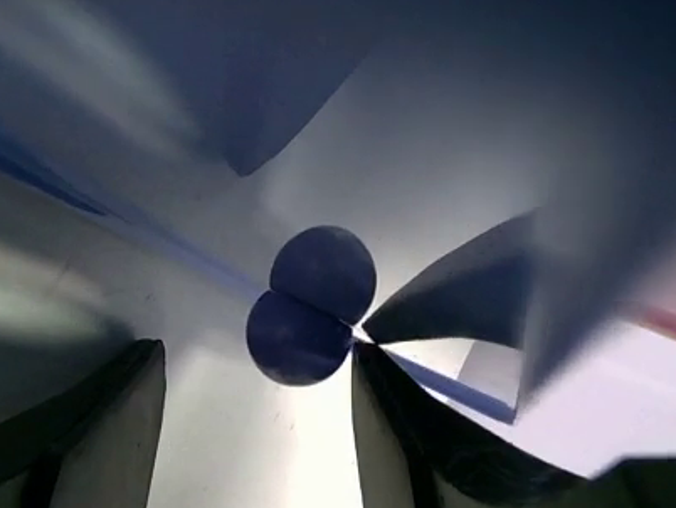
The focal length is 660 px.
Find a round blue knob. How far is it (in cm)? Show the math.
Pixel: (298, 337)
Edge pixels: (248, 323), (340, 365)
Apparent span = sqrt((340 - 248)**2 + (365 - 323)**2) = 101 px
Physical span ~ 2.1 cm
Depth = focal length * physical span / apparent span = 660 * 2.1 / 101 = 13.7 cm
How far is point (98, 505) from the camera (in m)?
0.100
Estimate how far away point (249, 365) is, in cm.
21.5
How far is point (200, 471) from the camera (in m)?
0.213
